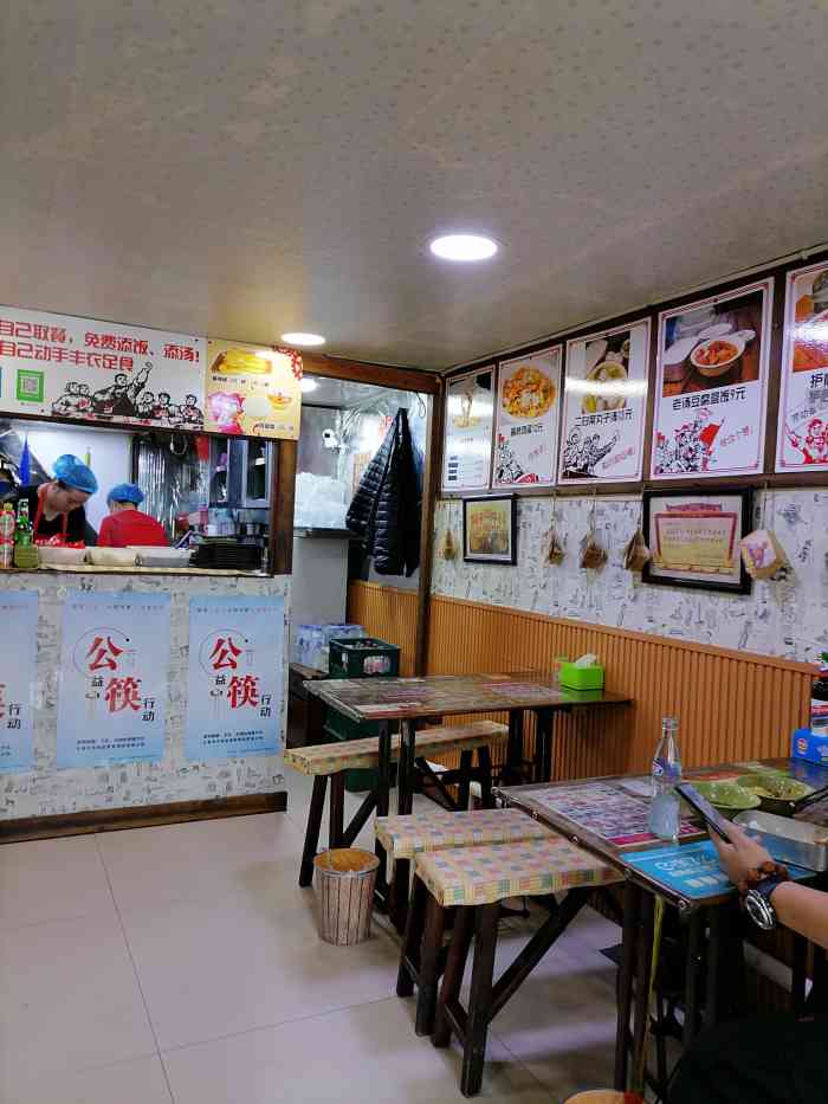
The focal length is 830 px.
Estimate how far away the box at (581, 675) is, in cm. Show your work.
Endpoints: (557, 676), (605, 678)
Physical size ≈ 17.0 cm
Size in pixels = √((605 - 557)² + (678 - 676)²) = 48 px
Distance from the camera = focal length · physical size / size in pixels = 830 · 17.0 / 48 = 294.0 cm
